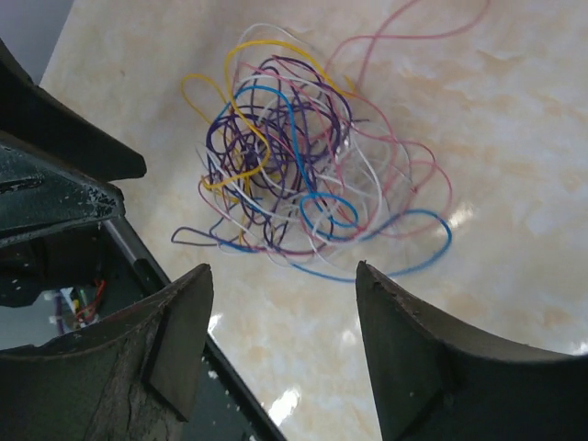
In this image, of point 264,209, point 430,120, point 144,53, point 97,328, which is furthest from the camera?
point 144,53

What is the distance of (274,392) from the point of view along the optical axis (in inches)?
11.65

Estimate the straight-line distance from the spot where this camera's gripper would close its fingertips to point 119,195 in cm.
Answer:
9.0

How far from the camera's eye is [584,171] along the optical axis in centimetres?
19.8

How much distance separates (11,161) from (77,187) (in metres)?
0.027

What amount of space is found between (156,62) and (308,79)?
7.30 inches

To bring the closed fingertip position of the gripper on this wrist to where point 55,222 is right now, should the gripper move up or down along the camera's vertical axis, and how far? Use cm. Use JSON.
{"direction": "up", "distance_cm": 2.0}

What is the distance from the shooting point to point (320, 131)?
0.904ft

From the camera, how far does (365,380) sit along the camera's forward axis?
0.259 meters

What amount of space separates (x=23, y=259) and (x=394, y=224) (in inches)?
12.03

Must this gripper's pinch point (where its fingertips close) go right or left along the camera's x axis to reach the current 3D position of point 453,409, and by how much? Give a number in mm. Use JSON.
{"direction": "right", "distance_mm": 33}

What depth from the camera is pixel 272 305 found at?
29.8 cm

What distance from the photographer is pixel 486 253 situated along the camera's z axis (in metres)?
0.222

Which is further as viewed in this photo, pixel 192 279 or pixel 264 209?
pixel 264 209

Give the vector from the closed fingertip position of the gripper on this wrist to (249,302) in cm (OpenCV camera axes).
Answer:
(-3.4, 4.8, 16.0)

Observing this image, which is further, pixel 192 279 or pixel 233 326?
pixel 233 326

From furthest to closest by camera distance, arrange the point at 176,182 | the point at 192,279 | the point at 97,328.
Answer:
the point at 176,182 → the point at 192,279 → the point at 97,328

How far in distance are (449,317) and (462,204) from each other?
6.14 inches

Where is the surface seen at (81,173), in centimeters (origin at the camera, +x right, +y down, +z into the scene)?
(-9.8, -2.3, 16.4)

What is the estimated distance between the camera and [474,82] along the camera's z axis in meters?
0.226

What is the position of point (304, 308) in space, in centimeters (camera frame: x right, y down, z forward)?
(0.8, 6.6, 28.3)

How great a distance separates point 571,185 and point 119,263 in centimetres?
39.1

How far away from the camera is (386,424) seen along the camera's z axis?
0.349 ft

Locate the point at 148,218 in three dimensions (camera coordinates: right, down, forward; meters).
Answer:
(-0.151, -0.006, 0.372)

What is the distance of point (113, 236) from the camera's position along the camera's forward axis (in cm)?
39.2

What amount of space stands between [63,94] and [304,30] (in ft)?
1.129

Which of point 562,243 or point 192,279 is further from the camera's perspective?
point 562,243
